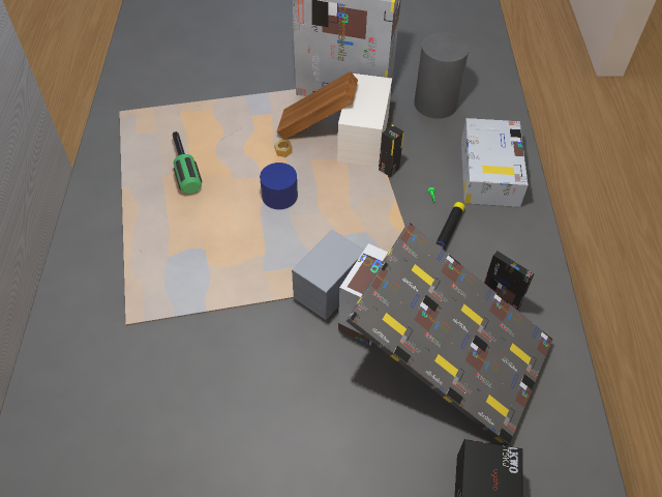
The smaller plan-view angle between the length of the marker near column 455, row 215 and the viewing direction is 25 deg.
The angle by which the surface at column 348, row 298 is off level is 90 deg.
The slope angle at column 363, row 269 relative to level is 0 deg.
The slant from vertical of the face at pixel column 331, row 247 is 90 deg.
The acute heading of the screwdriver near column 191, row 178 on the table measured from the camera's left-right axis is 71 deg.
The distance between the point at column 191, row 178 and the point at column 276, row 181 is 3.9 in.
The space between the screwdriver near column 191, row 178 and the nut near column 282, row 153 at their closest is 3.8 in.
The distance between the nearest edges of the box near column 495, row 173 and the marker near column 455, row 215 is 0.4 in.
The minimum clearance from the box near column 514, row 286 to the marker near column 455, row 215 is 2.3 in.
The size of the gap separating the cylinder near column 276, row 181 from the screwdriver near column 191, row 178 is 2.7 in.
